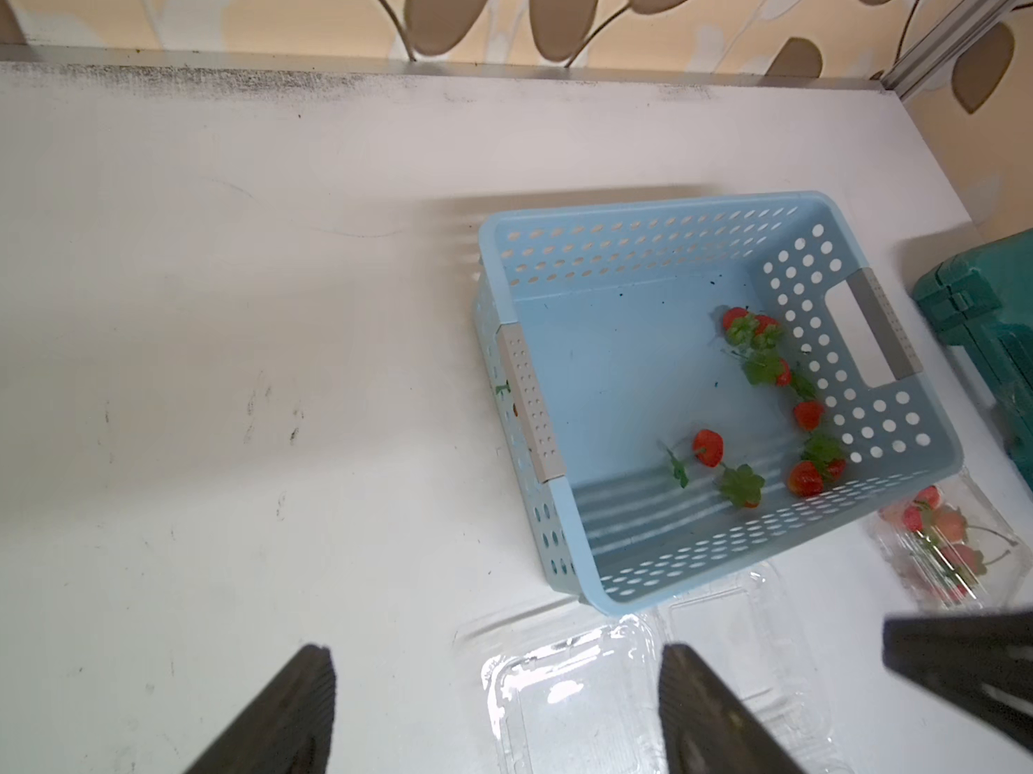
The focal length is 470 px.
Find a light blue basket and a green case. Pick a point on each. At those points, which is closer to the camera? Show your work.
Light blue basket: pixel (604, 290), depth ≈ 37.4 cm
Green case: pixel (1013, 302), depth ≈ 42.9 cm
Comparison: 37.4 < 42.9
Answer: light blue basket
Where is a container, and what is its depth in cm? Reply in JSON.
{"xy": [957, 557], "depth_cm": 37.9}
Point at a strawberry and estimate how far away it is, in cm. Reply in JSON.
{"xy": [706, 447], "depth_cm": 34.1}
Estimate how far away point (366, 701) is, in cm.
25.0
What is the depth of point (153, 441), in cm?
26.2
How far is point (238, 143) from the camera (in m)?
0.336
